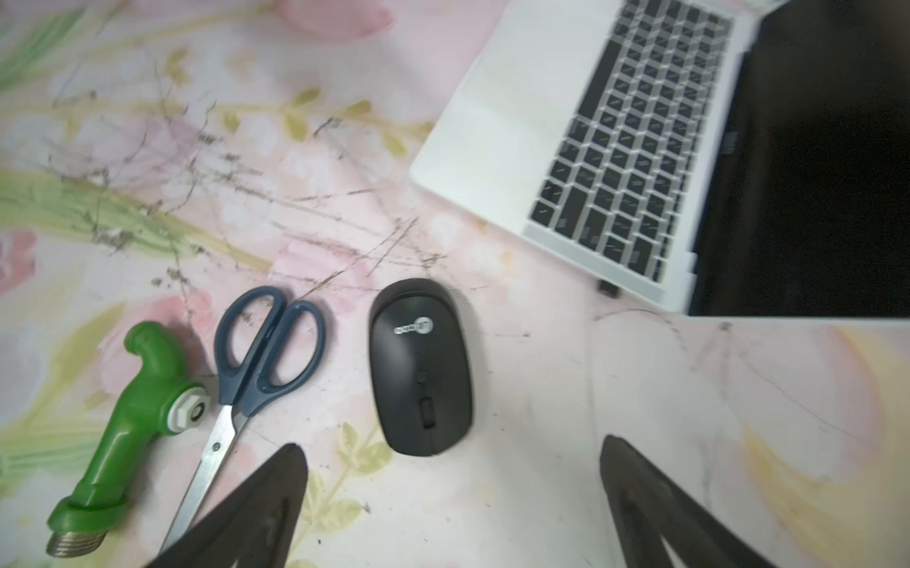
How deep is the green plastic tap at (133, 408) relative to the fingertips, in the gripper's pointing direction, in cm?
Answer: 5.9 cm forward.
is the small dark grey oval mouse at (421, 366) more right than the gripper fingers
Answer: No.
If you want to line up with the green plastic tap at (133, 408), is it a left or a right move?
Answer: It's left for the green plastic tap at (133, 408).
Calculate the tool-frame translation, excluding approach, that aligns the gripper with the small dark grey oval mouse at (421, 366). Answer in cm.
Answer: Go 1.8 cm left and 3.6 cm down.
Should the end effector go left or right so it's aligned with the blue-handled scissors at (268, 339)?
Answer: That's left.
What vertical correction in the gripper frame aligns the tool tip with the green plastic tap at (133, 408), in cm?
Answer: The up/down move of the end effector in its own frame that lines it up with the green plastic tap at (133, 408) is 4.7 cm down.
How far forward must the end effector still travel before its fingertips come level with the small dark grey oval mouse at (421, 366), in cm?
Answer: 7.9 cm in the pointing direction.
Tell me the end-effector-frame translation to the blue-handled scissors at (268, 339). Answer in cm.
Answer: Move 11.5 cm left, 3.3 cm down and 9.8 cm forward.
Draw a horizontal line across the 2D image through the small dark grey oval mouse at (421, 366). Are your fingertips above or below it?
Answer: In the 2D image, the fingertips are below the small dark grey oval mouse at (421, 366).
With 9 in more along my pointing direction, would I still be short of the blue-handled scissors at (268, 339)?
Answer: No.
